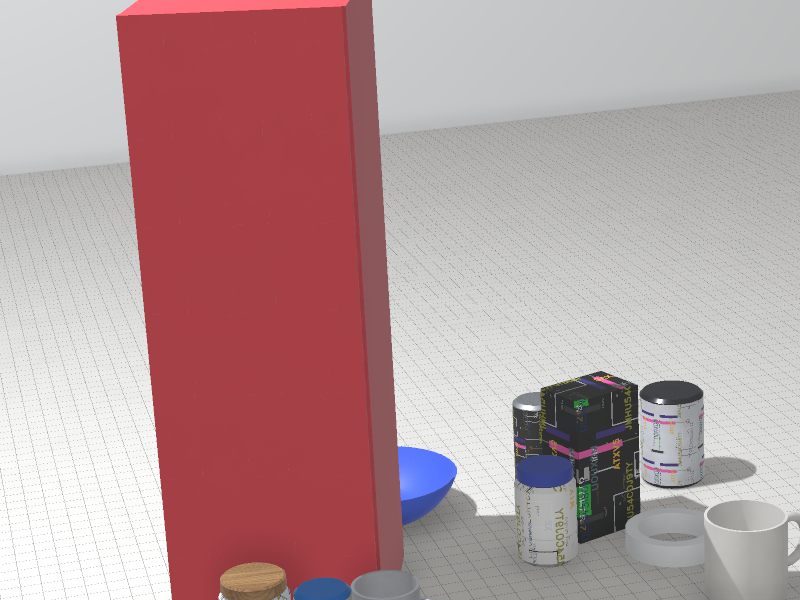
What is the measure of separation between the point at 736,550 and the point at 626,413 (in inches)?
9.47

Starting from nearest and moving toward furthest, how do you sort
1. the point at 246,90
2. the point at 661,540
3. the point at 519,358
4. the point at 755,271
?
the point at 246,90 → the point at 661,540 → the point at 519,358 → the point at 755,271

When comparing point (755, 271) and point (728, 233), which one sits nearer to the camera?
point (755, 271)

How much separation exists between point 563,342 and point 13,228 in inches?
49.00

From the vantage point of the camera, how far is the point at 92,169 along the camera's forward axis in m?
4.072

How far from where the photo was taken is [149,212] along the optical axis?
6.058 ft

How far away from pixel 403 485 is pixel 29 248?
137.3 centimetres

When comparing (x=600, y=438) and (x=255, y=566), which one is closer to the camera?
(x=255, y=566)

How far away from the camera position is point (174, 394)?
6.227ft

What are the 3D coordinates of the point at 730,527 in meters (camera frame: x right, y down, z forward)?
(0.343, 0.236, 2.071)

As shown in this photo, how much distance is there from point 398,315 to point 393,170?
94.7cm

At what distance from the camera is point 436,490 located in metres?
2.222

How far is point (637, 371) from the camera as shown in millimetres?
2715

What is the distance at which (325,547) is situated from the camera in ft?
6.340

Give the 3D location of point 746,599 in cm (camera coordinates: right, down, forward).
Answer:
(34.8, 30.1, 200.8)

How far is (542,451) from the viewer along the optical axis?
2.234 m

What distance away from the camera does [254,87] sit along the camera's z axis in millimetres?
1803
